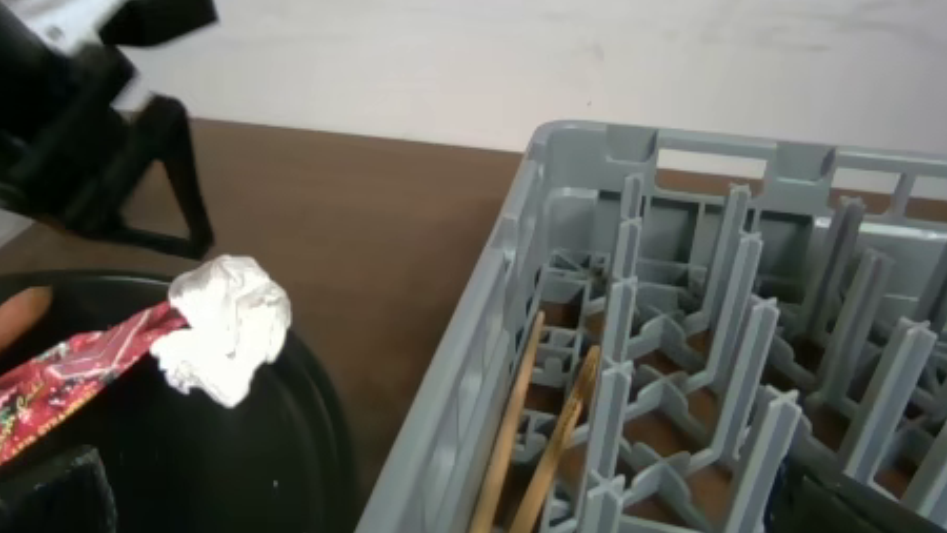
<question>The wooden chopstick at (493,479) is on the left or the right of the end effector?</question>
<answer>Aligning the TCP with the wooden chopstick at (493,479) requires a shift to the right.</answer>
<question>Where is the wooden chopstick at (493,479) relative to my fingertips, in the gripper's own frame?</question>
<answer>The hand-frame displacement from the fingertips to the wooden chopstick at (493,479) is 0.025 m right, 0.133 m down and 0.138 m forward.</answer>
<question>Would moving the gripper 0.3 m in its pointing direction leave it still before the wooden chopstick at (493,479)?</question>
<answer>No.</answer>
